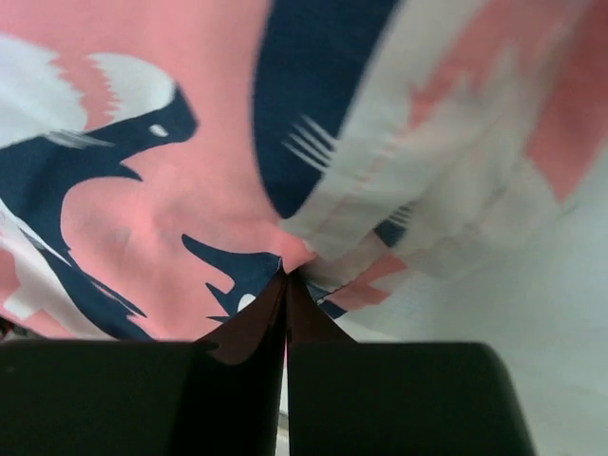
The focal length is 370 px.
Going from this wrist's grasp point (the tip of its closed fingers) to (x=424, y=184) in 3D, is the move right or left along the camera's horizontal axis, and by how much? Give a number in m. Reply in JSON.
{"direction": "right", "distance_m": 0.037}

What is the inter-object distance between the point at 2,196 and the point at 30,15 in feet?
0.29

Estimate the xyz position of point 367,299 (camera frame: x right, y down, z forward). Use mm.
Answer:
(23, 24, 136)

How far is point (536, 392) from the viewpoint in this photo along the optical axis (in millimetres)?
136

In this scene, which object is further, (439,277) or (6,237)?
(6,237)

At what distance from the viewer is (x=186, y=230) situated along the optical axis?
0.14 meters

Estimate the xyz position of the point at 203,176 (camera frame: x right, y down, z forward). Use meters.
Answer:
(-0.033, -0.019, 0.124)

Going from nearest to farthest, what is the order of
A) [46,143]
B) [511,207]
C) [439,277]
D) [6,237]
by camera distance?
[511,207] → [439,277] → [46,143] → [6,237]

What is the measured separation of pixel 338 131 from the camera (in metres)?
0.10

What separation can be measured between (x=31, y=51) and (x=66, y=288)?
0.14 meters

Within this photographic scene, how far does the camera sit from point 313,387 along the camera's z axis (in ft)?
0.10

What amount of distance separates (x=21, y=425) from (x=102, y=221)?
0.15 meters

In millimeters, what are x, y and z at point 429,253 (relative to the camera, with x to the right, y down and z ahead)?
(37, 6, 110)

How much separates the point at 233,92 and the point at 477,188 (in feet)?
0.22

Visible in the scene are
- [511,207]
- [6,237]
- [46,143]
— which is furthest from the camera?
[6,237]

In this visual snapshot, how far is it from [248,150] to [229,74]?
0.072ft

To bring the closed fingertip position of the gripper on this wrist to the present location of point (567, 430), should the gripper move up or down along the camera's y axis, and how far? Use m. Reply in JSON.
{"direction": "down", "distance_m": 0.060}

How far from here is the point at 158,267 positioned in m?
0.17

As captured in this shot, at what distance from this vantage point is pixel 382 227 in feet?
0.36

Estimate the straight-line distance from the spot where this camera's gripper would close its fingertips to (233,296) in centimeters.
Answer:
3.0

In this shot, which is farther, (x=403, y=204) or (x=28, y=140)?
(x=28, y=140)

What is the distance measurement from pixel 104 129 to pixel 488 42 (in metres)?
0.12

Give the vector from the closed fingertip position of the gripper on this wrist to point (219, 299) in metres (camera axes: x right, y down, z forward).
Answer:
(-0.032, 0.013, 0.018)

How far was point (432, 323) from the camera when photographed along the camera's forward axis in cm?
13.2

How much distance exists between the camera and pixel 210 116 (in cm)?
10.7

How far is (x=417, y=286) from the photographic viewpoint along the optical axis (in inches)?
4.82

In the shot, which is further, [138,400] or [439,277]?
[439,277]
